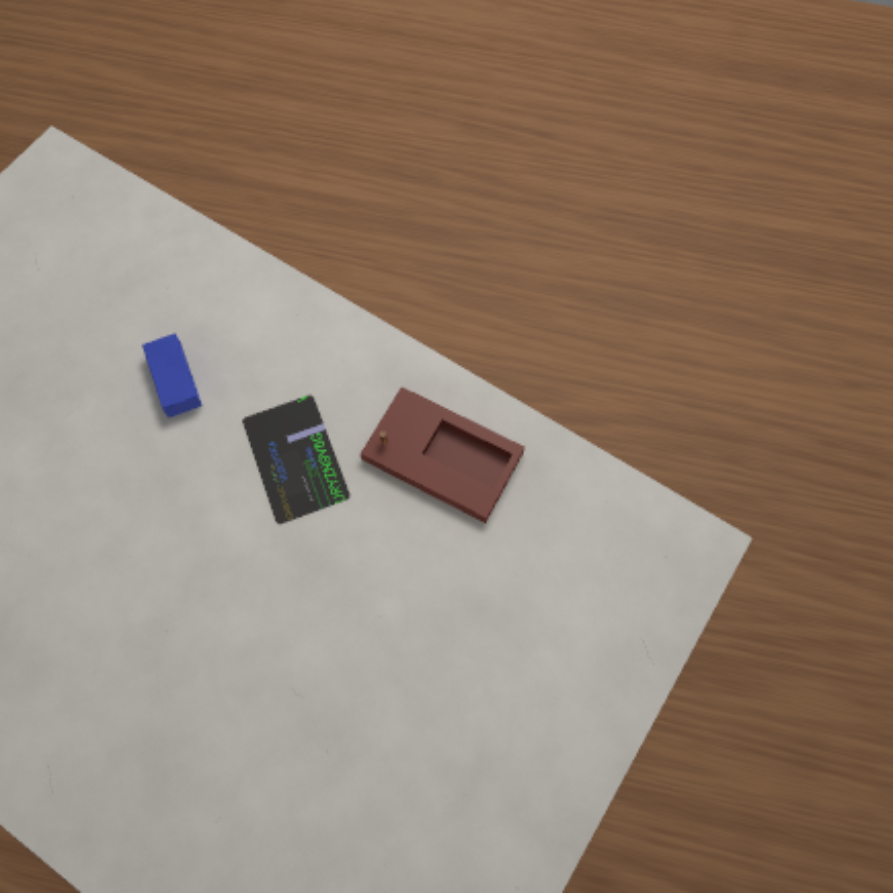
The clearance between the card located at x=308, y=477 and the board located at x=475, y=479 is 1.6 cm.
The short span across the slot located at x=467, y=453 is 3.0 cm.
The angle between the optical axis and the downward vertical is 22°.
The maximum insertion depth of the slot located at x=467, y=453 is 1.0 cm.
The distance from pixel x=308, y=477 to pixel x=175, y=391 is 11.4 cm.
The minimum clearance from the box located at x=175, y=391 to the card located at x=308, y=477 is 3.2 cm.
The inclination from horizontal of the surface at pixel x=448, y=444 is 1°.
